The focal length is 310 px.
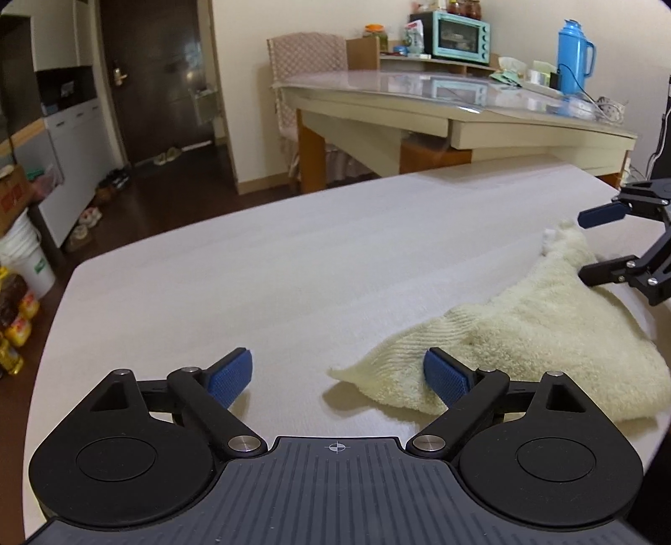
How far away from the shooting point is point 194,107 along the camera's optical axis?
8.234 ft

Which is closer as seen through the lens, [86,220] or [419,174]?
[419,174]

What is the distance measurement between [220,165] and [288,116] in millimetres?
1093

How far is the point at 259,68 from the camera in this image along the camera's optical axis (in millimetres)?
1419

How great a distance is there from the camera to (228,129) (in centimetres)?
160.2

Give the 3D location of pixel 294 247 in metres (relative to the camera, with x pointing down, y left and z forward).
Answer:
(-0.025, 0.037, 0.270)

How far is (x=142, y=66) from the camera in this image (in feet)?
6.971

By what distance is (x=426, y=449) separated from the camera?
0.059 m

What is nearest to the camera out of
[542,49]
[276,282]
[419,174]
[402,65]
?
[276,282]

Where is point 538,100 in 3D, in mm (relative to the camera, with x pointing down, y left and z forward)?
(-443, -508, 575)

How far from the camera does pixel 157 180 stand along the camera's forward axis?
2.262 meters

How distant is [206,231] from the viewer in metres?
0.303

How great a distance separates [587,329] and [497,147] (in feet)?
1.255

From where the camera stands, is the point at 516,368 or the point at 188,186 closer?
the point at 516,368

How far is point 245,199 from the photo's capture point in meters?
1.816

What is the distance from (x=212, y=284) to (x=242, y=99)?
5.510 ft

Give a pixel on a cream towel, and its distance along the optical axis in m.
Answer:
[545,335], 0.151 m

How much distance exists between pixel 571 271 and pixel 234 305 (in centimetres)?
26.0
